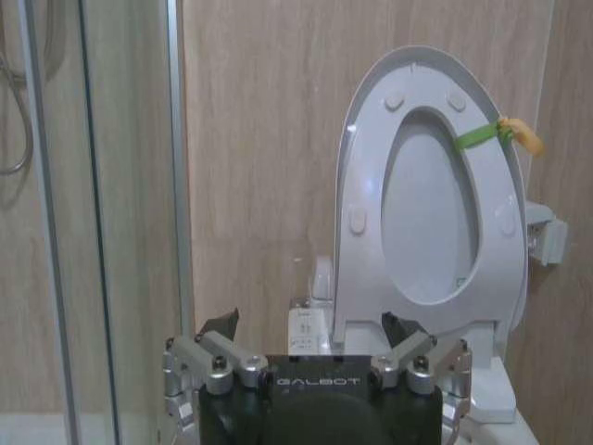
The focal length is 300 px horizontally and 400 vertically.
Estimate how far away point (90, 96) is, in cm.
54.3
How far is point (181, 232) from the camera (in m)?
0.902
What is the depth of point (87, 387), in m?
0.532
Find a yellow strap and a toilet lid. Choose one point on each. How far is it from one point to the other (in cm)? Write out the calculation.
Yellow strap: pixel (523, 134), depth ≈ 58.3 cm
Toilet lid: pixel (431, 252), depth ≈ 65.9 cm
Difference across the image ≈ 23.3 cm
Depth difference = 65.9 - 58.3 = 7.6 cm
Straight-line distance = √(difference across the image² + depth difference²) = √(23.3² + 7.6²) = 24.5 cm
